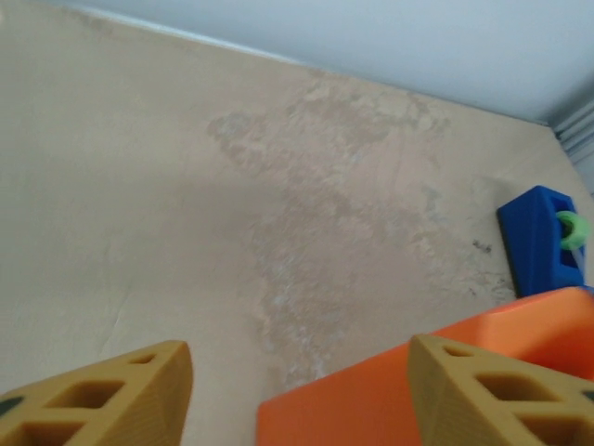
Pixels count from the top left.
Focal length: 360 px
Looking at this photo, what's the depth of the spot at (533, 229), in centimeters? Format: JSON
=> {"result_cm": 43.7}
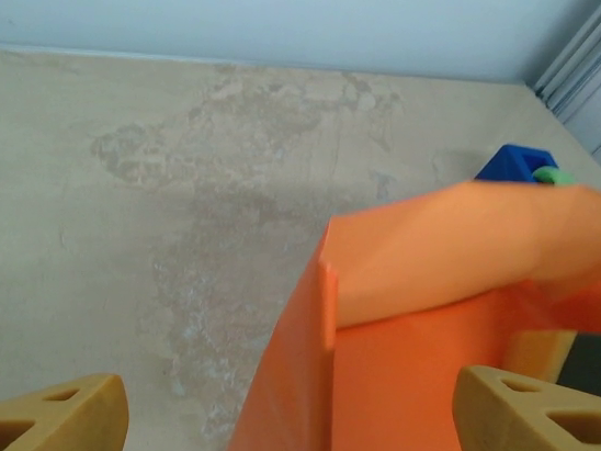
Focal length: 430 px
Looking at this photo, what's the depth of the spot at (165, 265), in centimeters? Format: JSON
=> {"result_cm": 32.5}
